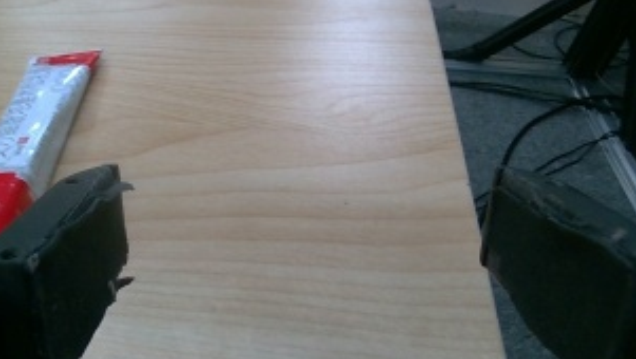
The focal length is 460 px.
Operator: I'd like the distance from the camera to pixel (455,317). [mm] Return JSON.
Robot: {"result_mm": 145}
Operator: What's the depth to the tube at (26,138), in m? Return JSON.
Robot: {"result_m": 0.155}
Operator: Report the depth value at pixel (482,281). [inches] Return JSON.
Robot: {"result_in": 6.0}
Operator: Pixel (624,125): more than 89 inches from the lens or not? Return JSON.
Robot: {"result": false}
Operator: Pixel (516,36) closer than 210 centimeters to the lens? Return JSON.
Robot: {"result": true}
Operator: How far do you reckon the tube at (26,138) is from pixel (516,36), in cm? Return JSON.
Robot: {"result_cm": 115.8}
